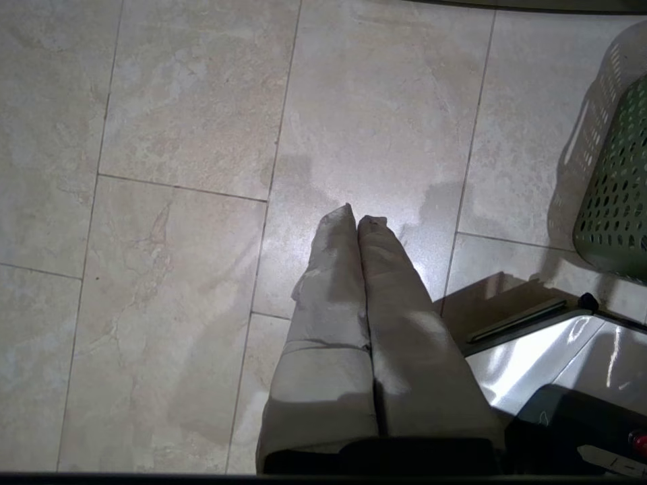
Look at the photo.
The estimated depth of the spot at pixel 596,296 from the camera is 76.7cm.
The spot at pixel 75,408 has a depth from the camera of 86.7cm.
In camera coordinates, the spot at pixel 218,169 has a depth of 82.5cm.
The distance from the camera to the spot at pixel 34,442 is 87.8cm.
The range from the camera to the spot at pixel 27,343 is 87.5cm.
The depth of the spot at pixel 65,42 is 85.2cm.
